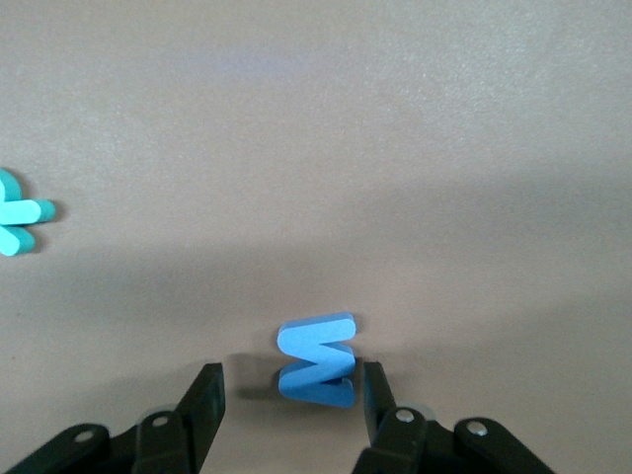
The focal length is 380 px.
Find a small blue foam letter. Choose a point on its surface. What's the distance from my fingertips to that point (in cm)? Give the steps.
Where the fingertips would meet: pixel (293, 377), depth ≈ 16.4 cm
Small blue foam letter: pixel (314, 379), depth ≈ 15.5 cm
Forward = object depth − fingertip depth = 15.5 − 16.4 = -0.9 cm
Right of the fingertips ≈ 0.9 cm
Down from the fingertips ≈ -0.3 cm
Total distance = √(forward² + right² + down²) = √((-0.9)² + 0.9² + (-0.3)²) = 1.3 cm
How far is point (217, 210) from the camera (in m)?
0.15
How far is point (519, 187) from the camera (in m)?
0.15
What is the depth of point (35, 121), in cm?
14.8
